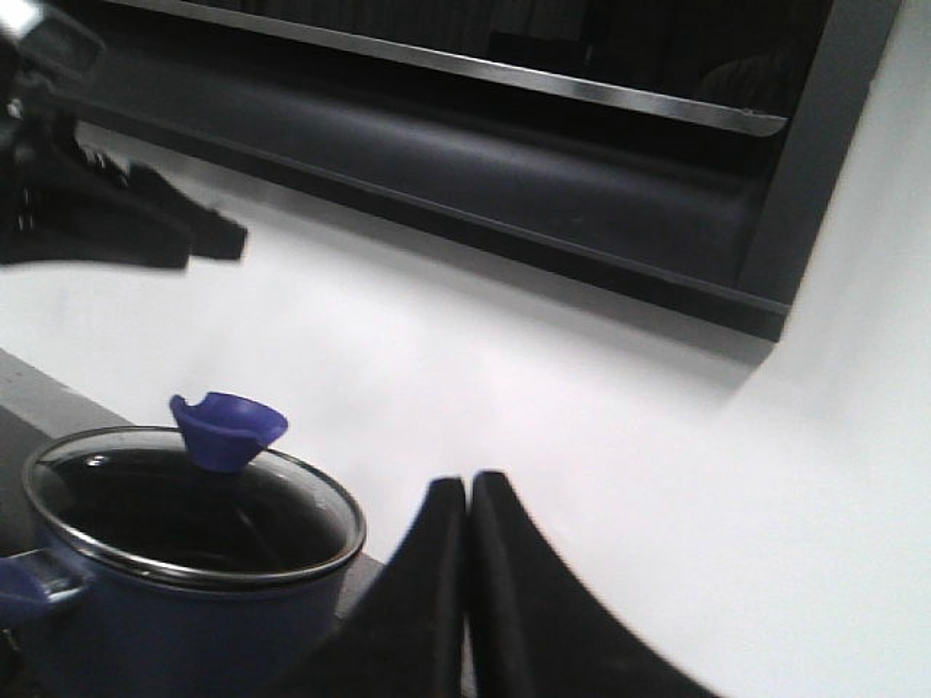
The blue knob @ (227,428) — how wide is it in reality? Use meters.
0.051 meters
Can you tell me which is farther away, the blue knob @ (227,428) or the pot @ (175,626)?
The blue knob
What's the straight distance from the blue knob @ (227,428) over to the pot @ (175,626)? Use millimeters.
107 millimeters
